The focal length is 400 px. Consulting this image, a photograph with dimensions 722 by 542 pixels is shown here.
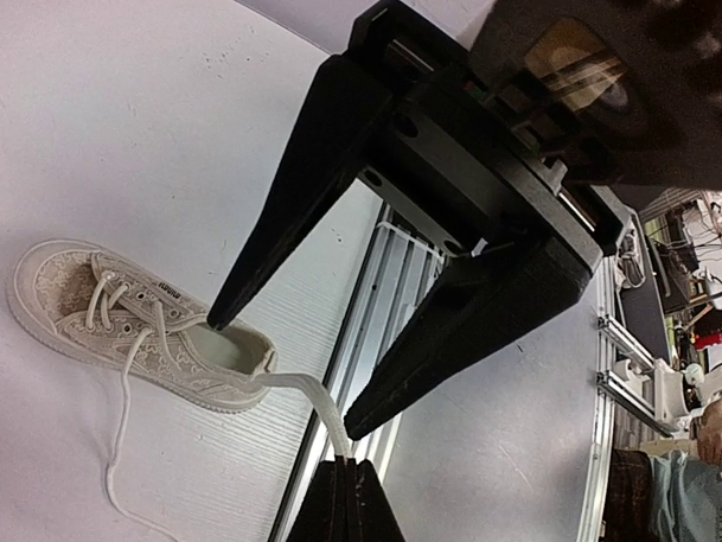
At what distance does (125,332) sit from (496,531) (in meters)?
0.485

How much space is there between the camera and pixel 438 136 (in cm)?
9.9

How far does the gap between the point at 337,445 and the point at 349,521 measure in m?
0.032

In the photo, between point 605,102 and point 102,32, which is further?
point 102,32

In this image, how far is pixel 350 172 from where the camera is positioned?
134 mm

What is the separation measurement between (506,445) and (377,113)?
50.9 centimetres

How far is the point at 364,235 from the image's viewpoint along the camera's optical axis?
0.489m

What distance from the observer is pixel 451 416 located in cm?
45.1

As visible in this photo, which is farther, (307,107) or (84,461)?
(84,461)

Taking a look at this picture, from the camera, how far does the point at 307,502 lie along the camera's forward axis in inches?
2.81

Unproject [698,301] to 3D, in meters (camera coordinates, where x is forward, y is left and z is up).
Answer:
(2.939, -3.250, -0.301)

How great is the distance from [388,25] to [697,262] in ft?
14.133

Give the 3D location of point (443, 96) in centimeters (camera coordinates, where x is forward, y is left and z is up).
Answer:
(9.5, -2.1, 4.4)

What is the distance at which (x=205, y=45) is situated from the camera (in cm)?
46.3

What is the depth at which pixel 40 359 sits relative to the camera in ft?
0.870

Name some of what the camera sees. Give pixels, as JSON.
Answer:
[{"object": "flat white woven lace", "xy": [323, 397]}]

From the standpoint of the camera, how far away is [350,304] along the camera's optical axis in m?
0.449
